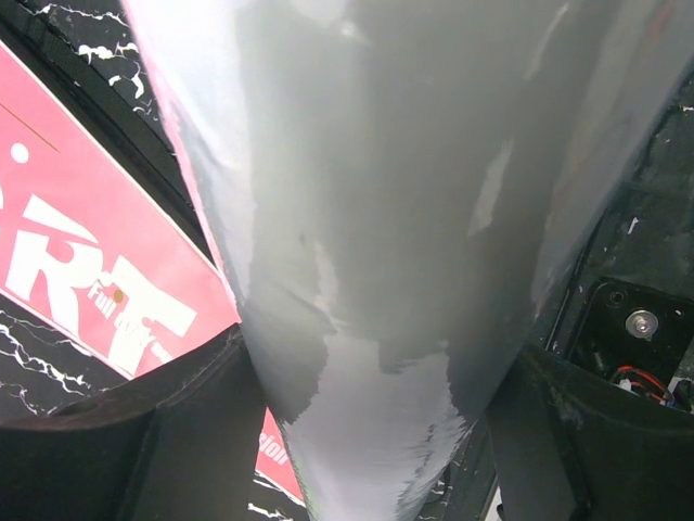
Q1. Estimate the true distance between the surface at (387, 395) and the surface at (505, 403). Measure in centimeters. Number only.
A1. 4.0

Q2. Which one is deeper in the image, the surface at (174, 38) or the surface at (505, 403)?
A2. surface at (505, 403)

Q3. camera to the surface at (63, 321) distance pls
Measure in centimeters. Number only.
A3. 43.5

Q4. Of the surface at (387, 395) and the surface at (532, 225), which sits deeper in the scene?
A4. surface at (387, 395)

